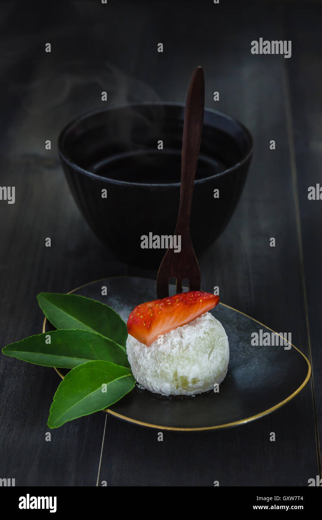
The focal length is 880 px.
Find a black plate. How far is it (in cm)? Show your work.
Position in the image: (241, 381)
Endpoints: (45, 320), (291, 397)
Apparent span = √((291 − 45)² + (397 − 320)²) = 258 px
Physical span ≈ 11.5 cm
Distance from the camera = focal length × physical span / apparent span = 880 × 11.5 / 258 = 39.2 cm
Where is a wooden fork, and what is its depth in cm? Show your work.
Position in the image: (189, 163)
Endpoints: (177, 293), (199, 66)
Apparent span = √((199 − 177)² + (293 − 66)²) = 228 px
Physical span ≈ 10.9 cm
Distance from the camera = focal length × physical span / apparent span = 880 × 10.9 / 228 = 42.1 cm
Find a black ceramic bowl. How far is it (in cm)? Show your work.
Position in the image: (152, 174)
Endpoints: (64, 173), (244, 177)
Apparent span = √((244 − 64)² + (177 − 173)²) = 180 px
Physical span ≈ 10.2 cm
Distance from the camera = focal length × physical span / apparent span = 880 × 10.2 / 180 = 49.9 cm
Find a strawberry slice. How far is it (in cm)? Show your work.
Position in the image: (168, 314)
Endpoints: (127, 330), (217, 296)
Apparent span = √((217 − 127)² + (330 − 296)²) = 96 px
Physical span ≈ 4.4 cm
Distance from the camera = focal length × physical span / apparent span = 880 × 4.4 / 96 = 40.3 cm
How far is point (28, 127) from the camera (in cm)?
66.1
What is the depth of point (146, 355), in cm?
39.7
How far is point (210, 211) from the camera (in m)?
0.465
